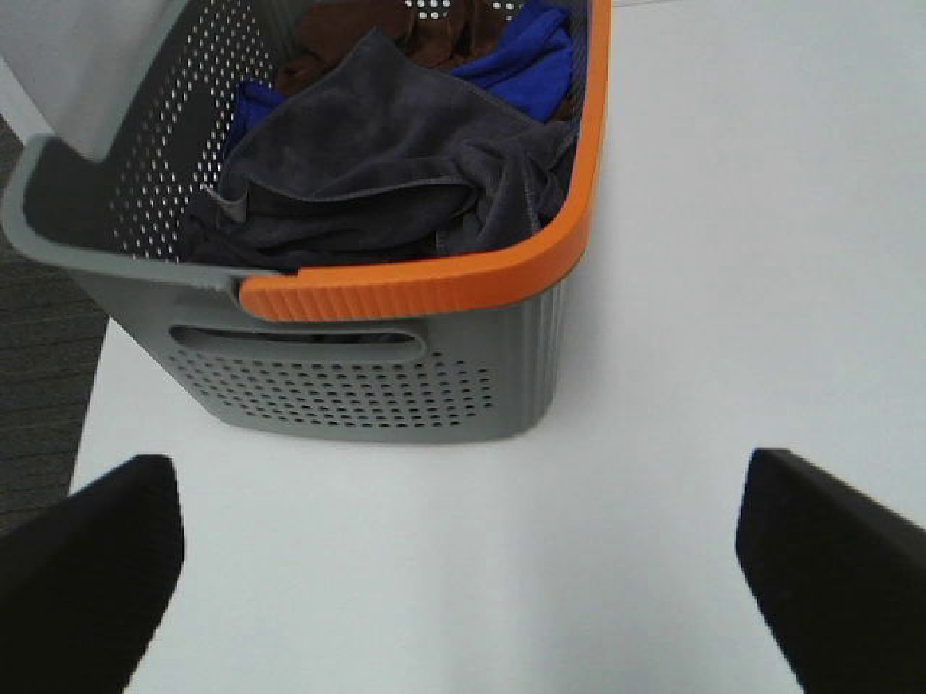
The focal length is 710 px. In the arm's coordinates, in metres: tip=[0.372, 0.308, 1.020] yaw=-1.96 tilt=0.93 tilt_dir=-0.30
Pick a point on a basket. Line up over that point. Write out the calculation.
Basket: at (436, 350)
Spot straight below the gripper: (514, 683)
Error right in the image ≈ -0.029 m
Error up in the image ≈ 0.128 m
Image right, in the arm's axes = (cos(yaw), sin(yaw)) = (cos(-1.96), sin(-1.96)) = (-0.379, -0.925)
Image up, in the arm's axes = (-sin(yaw), cos(yaw)) = (0.925, -0.379)
Move = error right × image right + error up × image up = -0.029 × (-0.379, -0.925) + 0.128 × (0.925, -0.379) = (0.129, -0.022) m
Goal = tip + move = (0.372, 0.308) + (0.129, -0.022) = (0.501, 0.286) m
Length of the move = √(0.129² + (-0.022)²) = 0.131 m
Lined up already (within 0.02 m)? 0.131 ≥ 0.02, so no
